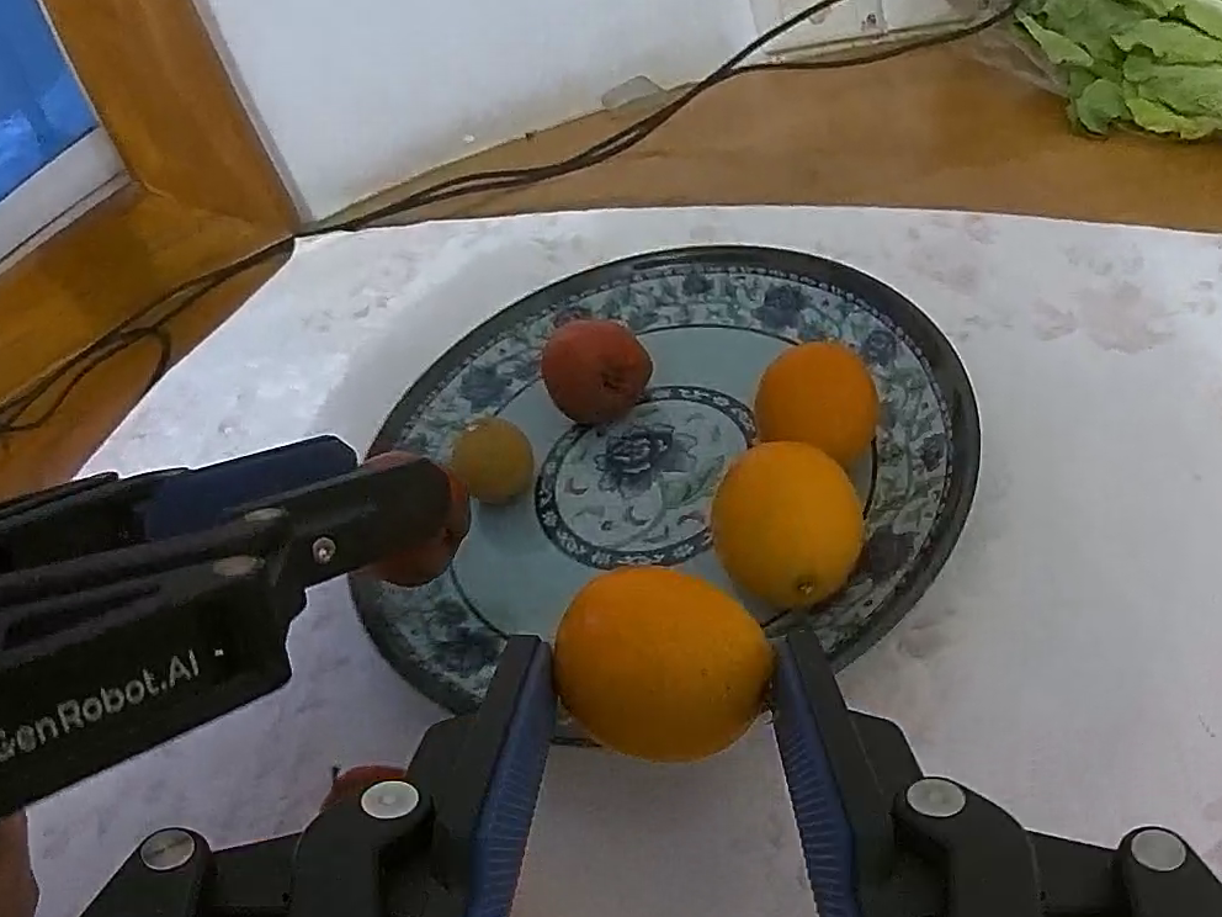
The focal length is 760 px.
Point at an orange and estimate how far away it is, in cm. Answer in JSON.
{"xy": [663, 664], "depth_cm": 11.1}
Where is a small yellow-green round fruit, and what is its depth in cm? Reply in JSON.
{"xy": [492, 459], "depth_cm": 20.7}
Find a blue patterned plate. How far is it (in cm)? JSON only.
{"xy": [621, 492], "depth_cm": 21.0}
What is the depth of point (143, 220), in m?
0.41
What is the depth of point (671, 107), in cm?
40.6
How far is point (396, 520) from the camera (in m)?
0.15
